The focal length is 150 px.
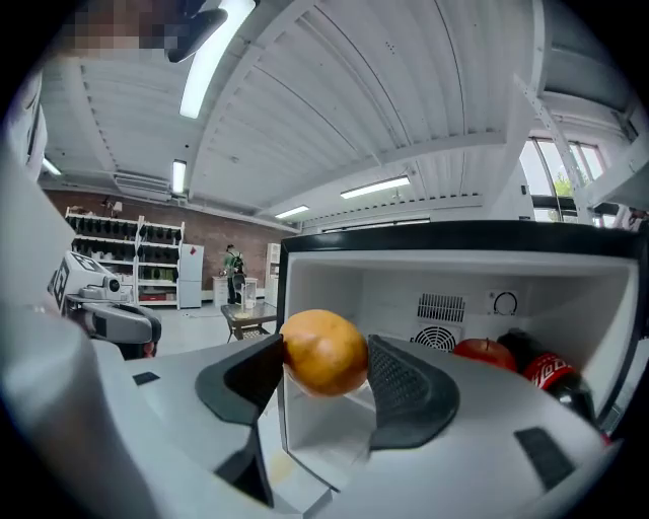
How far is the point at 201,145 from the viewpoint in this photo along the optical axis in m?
1.402

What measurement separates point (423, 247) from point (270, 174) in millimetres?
3173

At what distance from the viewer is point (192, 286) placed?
113.83 inches

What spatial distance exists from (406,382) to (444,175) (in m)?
3.273

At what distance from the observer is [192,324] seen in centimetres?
219.9

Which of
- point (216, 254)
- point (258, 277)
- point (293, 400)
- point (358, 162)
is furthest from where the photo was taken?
point (258, 277)

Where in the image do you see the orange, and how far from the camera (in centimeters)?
(325, 350), 8.8 centimeters

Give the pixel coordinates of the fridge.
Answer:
(609, 294)

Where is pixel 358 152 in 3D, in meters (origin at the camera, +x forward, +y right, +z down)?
(1.957, 0.493, -1.564)

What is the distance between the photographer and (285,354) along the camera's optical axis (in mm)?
90

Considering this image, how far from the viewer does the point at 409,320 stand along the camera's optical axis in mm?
275

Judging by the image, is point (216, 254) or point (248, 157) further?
point (216, 254)

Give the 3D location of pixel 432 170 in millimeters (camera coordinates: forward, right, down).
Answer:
(2057, 1810, -1488)

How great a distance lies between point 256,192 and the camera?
3.256 metres

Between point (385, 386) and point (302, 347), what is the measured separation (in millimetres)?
55

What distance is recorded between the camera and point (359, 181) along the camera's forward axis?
9.029 feet

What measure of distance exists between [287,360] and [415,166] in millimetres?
2930

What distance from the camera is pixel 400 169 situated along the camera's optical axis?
7.277 feet

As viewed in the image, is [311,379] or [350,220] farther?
[350,220]
